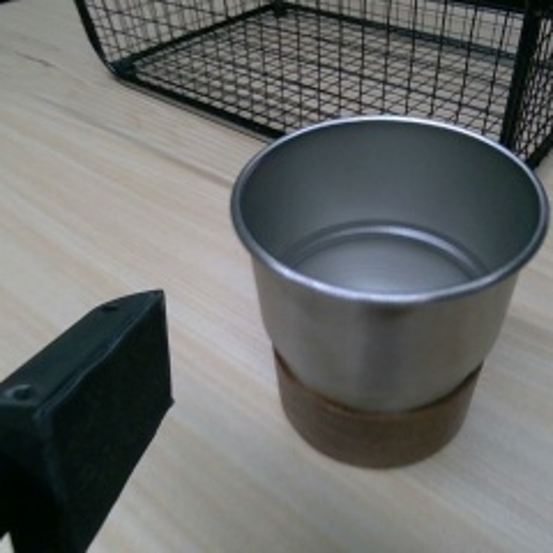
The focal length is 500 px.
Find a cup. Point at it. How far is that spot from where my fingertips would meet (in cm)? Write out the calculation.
Where the fingertips would meet: pixel (370, 305), depth ≈ 11.2 cm
Cup: pixel (390, 210), depth ≈ 17.6 cm
Forward = object depth - fingertip depth = 17.6 - 11.2 = 6.4 cm
Right of the fingertips ≈ 1.2 cm
Down from the fingertips ≈ -2.9 cm
Distance = √(forward² + right² + down²) = √(6.4² + 1.2² + (-2.9)²) = 7.1 cm
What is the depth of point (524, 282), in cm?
22.1
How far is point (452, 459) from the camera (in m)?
0.163
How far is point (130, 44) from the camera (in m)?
0.440
